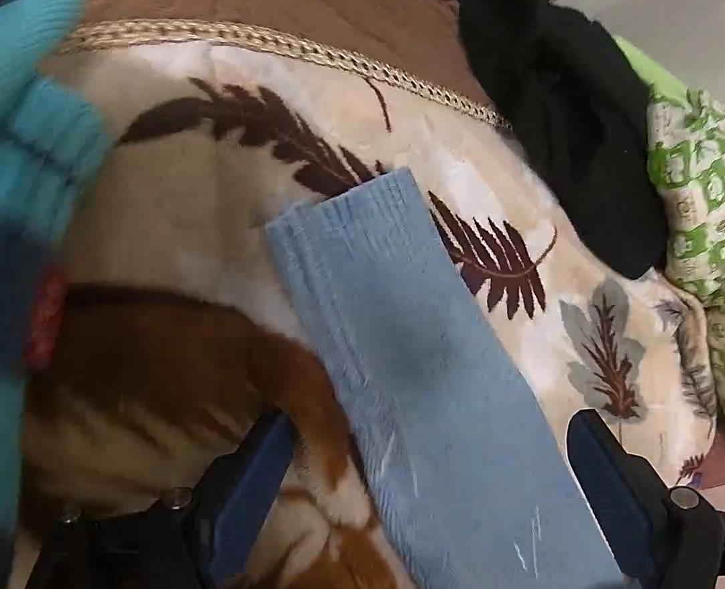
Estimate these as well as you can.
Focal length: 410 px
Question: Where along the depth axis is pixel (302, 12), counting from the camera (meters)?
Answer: 0.162

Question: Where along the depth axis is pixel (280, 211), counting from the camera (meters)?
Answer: 0.128

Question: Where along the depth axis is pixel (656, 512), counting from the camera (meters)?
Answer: 0.057

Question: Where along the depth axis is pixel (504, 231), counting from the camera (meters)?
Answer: 0.218

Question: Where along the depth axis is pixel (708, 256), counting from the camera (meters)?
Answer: 0.280

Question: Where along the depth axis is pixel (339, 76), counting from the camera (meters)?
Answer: 0.164

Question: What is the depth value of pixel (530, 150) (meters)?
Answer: 0.250

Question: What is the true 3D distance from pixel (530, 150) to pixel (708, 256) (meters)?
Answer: 0.216

